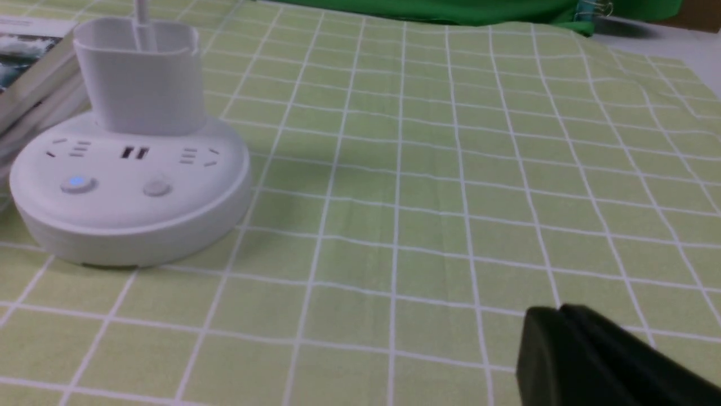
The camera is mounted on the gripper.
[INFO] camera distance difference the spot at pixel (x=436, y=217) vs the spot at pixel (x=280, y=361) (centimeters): 9.4
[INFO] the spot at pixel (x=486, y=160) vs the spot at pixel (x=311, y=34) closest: spot at pixel (x=486, y=160)
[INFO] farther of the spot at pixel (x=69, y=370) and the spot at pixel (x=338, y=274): spot at pixel (x=338, y=274)
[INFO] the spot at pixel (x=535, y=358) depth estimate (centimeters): 9.3
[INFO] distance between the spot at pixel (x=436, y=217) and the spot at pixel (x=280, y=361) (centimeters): 14.6
